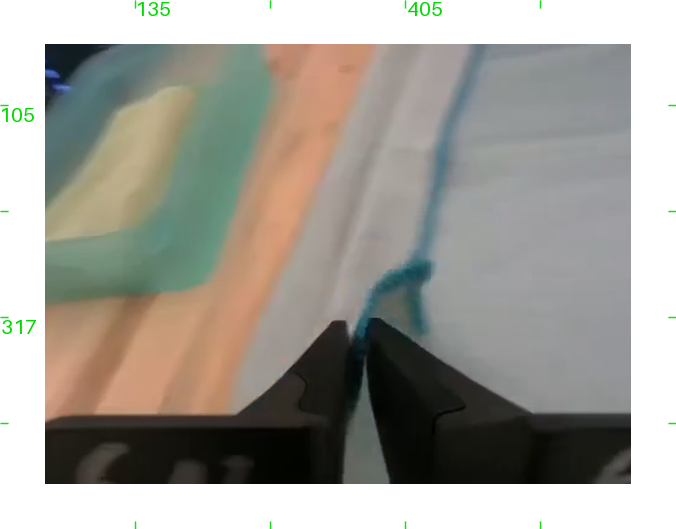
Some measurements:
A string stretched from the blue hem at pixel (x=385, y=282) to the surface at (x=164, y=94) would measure 26.0 centimeters.
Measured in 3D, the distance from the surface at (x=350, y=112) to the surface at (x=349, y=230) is 11.8 centimeters.
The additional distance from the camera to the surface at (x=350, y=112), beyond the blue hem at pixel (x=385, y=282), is 9.9 centimeters.
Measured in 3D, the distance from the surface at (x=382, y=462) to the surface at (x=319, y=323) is 7.5 centimeters.
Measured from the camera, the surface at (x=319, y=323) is 20.9 centimeters away.
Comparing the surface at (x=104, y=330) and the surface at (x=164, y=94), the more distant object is the surface at (x=164, y=94).
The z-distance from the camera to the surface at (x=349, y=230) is 24.0 centimeters.
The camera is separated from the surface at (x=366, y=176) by 26.2 centimeters.
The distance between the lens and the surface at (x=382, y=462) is 16.1 centimeters.
